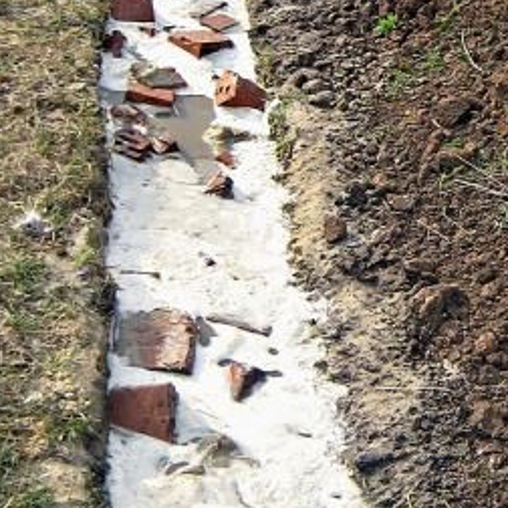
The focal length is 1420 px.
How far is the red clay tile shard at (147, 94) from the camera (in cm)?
463.7
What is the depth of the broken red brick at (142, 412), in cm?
359.0
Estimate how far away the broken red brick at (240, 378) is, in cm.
375.1
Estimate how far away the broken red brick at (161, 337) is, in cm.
380.9
